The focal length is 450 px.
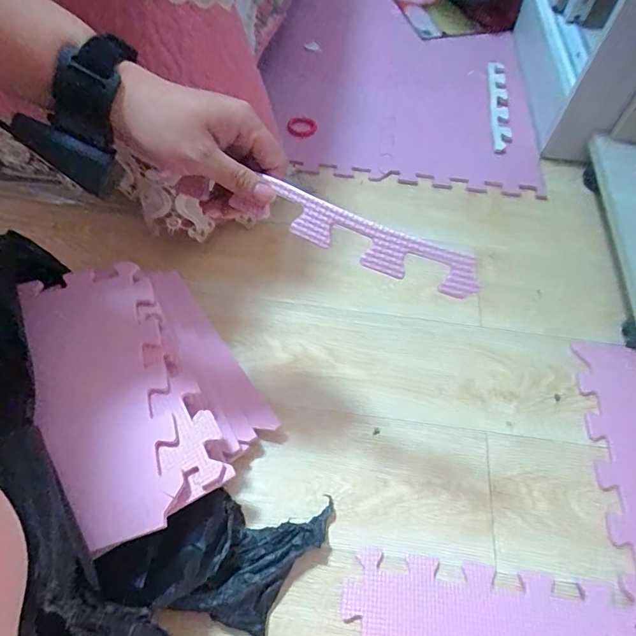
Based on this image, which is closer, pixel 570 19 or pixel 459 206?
pixel 459 206

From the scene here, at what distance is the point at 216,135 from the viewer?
32.3cm

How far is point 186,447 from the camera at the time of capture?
0.43m

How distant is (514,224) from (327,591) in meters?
0.58

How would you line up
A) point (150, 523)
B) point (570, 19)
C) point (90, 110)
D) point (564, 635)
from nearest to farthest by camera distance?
point (90, 110), point (150, 523), point (564, 635), point (570, 19)

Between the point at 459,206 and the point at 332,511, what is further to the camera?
the point at 459,206

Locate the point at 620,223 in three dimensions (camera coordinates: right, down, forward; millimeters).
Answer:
(440, -138, 659)

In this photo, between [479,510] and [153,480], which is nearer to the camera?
[153,480]

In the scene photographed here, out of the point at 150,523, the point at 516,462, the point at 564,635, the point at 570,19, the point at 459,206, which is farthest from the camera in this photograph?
the point at 570,19

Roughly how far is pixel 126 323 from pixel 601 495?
56.3cm

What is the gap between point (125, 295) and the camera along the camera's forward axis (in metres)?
0.52

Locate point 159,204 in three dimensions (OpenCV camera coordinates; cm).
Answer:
(-20.5, -14.6, 58.5)

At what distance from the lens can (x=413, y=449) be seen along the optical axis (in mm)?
524

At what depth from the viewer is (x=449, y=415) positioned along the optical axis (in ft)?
1.80

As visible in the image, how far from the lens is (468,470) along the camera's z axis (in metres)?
0.51

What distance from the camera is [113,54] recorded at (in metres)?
0.30

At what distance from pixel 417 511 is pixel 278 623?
0.18 meters

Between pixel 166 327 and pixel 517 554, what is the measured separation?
18.33 inches

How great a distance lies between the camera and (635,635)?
431mm

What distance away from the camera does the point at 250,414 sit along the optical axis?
0.51 metres

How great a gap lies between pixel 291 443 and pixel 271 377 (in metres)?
0.09

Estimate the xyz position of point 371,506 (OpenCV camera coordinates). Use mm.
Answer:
(58, 205, 492)

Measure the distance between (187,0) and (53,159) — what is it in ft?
0.71
